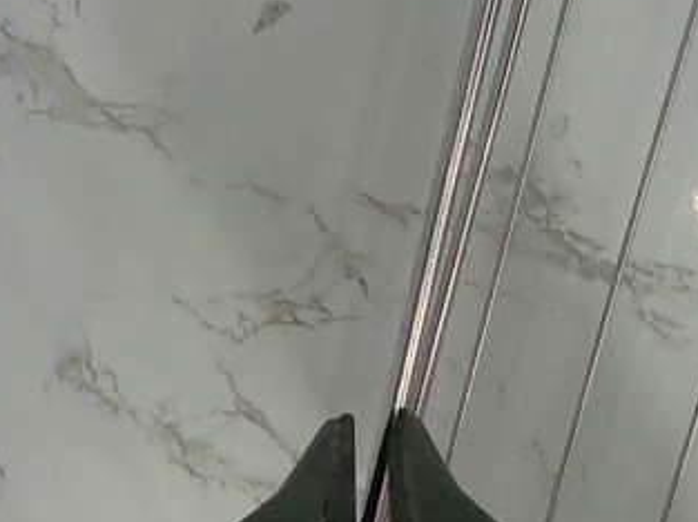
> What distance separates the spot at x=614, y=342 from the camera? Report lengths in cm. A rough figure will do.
approximately 25cm
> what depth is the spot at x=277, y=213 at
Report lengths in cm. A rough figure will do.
approximately 24cm
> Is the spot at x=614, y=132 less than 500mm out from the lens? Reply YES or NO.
YES
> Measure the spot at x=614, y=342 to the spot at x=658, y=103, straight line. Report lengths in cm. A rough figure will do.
approximately 7cm
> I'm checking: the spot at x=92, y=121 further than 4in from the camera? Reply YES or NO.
YES
